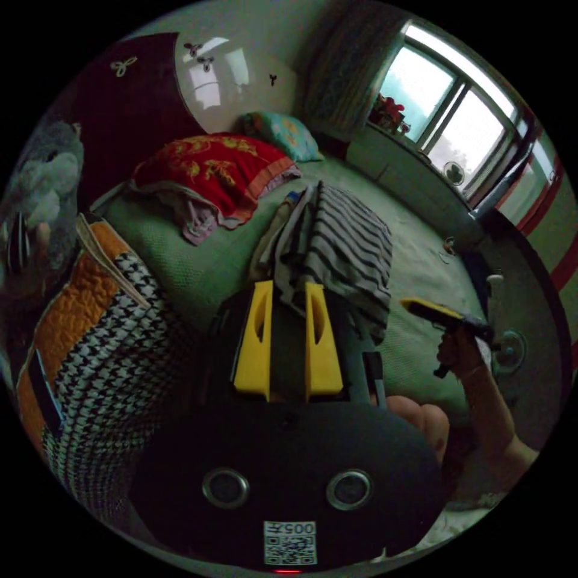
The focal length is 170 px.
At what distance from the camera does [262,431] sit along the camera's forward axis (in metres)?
0.04

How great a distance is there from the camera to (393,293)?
442mm

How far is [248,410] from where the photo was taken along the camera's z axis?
1.93 inches

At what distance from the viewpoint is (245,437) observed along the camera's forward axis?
41 millimetres

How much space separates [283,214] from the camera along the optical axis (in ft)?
1.23

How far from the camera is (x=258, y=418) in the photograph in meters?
0.05

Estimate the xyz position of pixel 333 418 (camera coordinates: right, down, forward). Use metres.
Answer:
(0.014, 0.042, 0.047)

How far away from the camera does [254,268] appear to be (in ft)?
0.98

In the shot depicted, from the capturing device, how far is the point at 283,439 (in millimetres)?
41

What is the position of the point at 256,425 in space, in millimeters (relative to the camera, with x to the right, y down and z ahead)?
(-12, 43, 45)

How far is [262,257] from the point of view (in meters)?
0.29

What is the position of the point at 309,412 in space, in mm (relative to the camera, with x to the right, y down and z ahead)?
(6, 40, 49)
